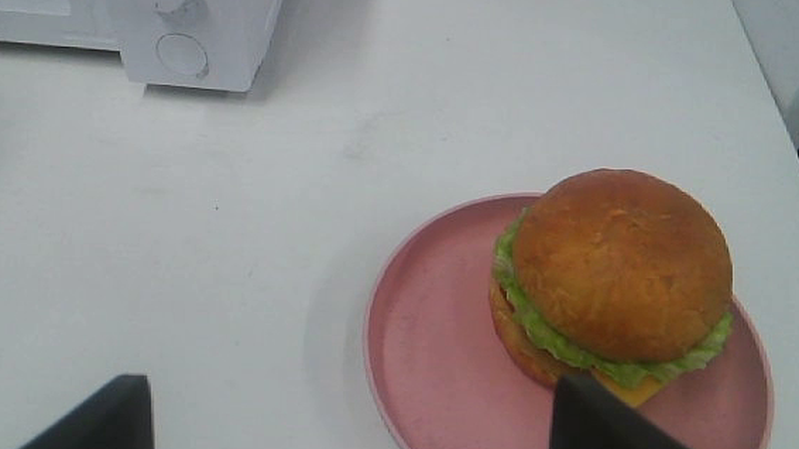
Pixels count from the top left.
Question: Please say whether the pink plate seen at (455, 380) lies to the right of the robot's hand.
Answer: Yep

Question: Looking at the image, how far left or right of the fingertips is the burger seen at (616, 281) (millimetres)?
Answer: Right 115 mm

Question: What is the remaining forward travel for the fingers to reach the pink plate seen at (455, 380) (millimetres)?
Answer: 222 mm

